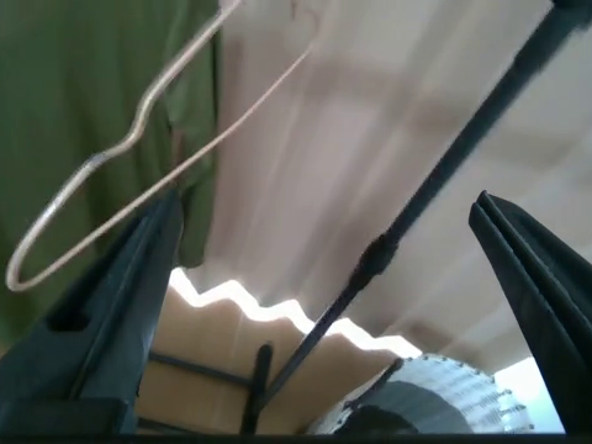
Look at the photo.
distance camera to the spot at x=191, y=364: 105.9 cm
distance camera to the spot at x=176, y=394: 101.1 cm
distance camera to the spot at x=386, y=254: 46.7 cm
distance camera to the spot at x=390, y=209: 87.4 cm
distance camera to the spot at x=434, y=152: 73.2 cm
